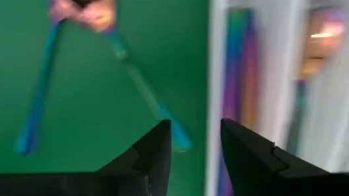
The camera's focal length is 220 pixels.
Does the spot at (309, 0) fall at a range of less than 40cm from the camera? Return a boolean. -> True
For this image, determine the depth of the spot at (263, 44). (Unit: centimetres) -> 18.0cm
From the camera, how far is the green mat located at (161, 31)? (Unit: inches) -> 7.9in
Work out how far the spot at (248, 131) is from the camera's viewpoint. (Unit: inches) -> 3.5in
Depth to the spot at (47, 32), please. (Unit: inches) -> 7.7in
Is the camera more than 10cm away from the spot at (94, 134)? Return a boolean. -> True
